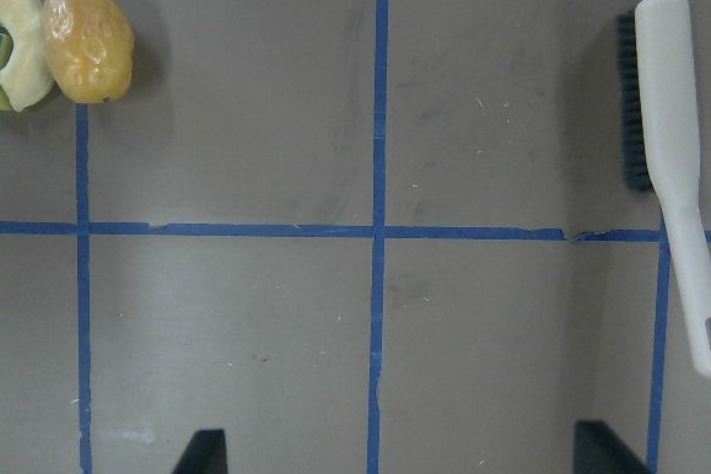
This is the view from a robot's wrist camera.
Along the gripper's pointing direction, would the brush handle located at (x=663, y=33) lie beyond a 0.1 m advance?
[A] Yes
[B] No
[A]
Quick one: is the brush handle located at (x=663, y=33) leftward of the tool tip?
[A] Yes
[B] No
[B]
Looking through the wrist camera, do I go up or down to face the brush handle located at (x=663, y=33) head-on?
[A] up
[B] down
[A]
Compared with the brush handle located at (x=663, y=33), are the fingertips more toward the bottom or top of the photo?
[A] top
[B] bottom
[B]
